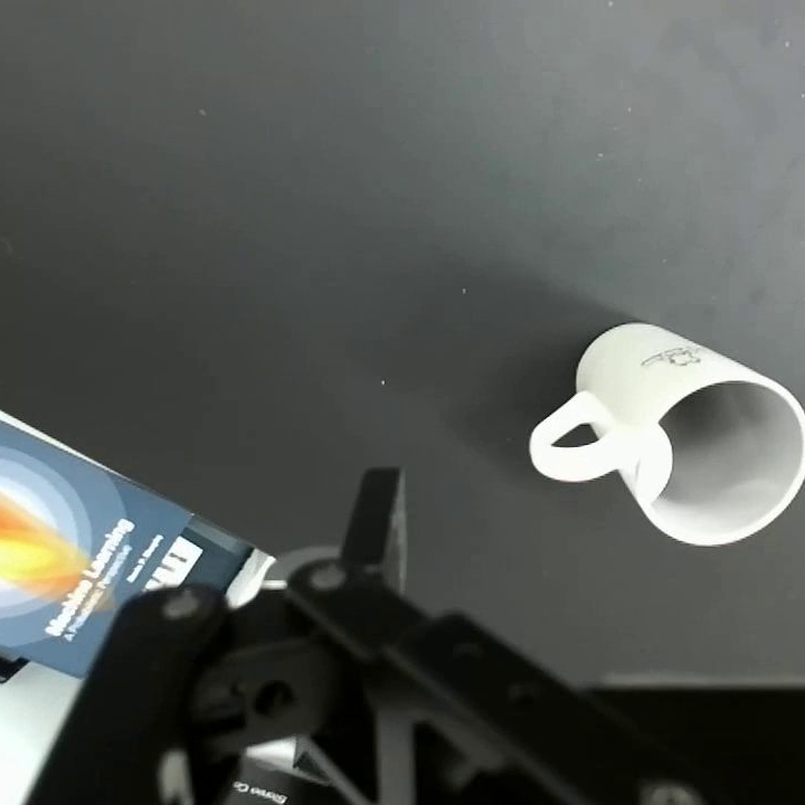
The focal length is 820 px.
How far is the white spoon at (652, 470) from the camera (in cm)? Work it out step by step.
Real span ≈ 3.5 cm
Edge pixels: (646, 504), (660, 428)
Span in pixels = √((660 − 646)² + (504 − 428)²) = 77 px
Depth = focal length × real span ÷ span in pixels = 820 × 3.5 ÷ 77 = 37.3 cm
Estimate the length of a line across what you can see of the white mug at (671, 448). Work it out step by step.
Real span ≈ 8.1 cm
Edge pixels: (642, 510), (718, 353)
Span in pixels = √((718 − 642)² + (510 − 353)²) = 174 px
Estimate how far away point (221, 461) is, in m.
0.469
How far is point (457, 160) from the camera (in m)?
0.433
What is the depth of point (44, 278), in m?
0.421
